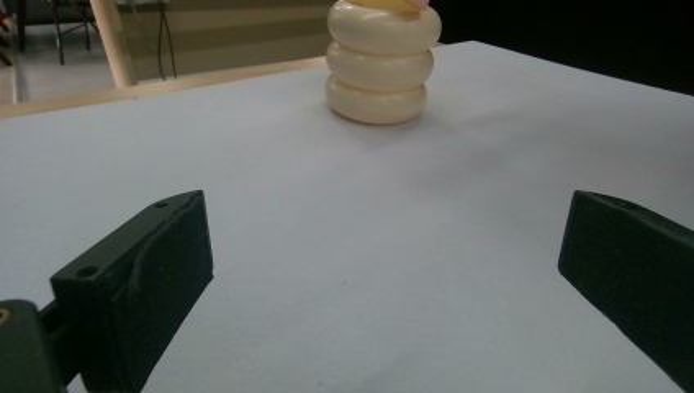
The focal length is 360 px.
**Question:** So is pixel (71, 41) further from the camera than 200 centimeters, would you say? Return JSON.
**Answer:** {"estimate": true}

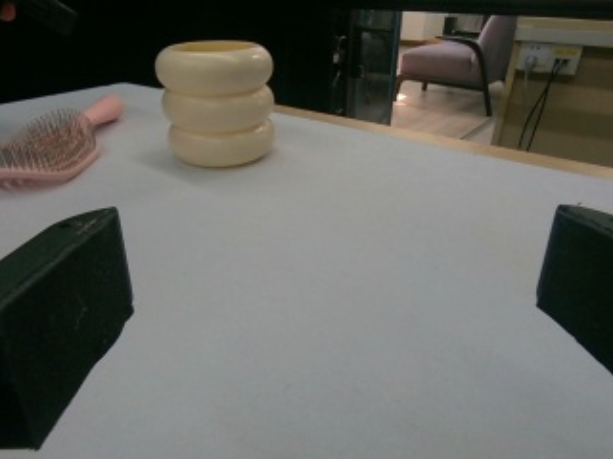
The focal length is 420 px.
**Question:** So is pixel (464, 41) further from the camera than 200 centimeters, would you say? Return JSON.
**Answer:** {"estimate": true}

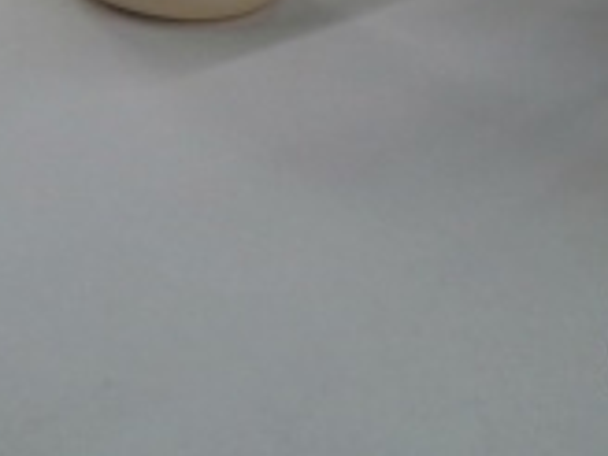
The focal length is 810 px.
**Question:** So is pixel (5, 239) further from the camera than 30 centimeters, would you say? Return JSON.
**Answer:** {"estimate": false}

